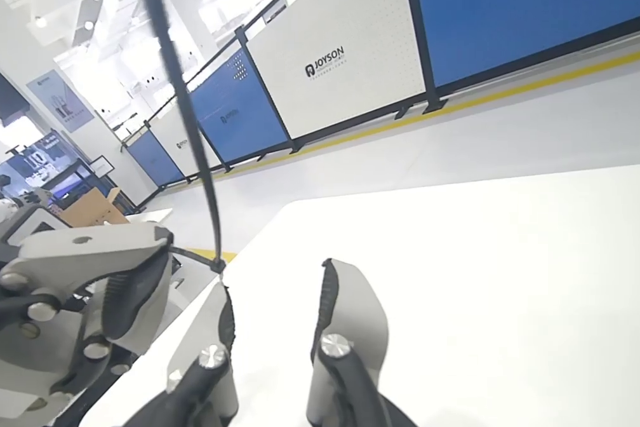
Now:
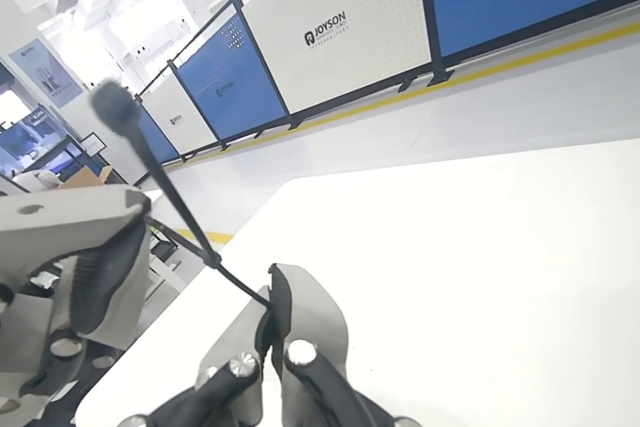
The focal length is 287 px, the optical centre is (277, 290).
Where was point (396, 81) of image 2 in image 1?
[392, 109]
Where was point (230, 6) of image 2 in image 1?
[236, 41]
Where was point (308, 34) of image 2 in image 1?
[308, 67]
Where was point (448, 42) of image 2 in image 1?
[441, 74]
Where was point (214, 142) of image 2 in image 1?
[218, 165]
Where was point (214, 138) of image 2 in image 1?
[218, 161]
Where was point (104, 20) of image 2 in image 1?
[116, 52]
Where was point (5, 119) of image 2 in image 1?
[18, 142]
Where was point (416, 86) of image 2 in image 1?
[412, 113]
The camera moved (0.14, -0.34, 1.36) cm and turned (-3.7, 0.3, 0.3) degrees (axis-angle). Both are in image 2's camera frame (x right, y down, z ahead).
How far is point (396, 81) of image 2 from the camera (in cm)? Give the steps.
Match in image 1: (392, 109)
Lens distortion: small
With the camera's turn undone = (392, 109) rotated by (3.7, -0.3, -0.3) degrees = (394, 82)
Shift in x = 394 − 396 = -2 px, too small to triangulate
Estimated depth ≈ 214.5 cm
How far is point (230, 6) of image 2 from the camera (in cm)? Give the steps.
Match in image 1: (236, 41)
Lens distortion: small
With the camera's turn undone = (236, 41) rotated by (3.7, -0.3, -0.3) degrees = (230, 7)
Shift in y = 7 − 6 = 1 px, too small to triangulate
Estimated depth ≈ 247.5 cm
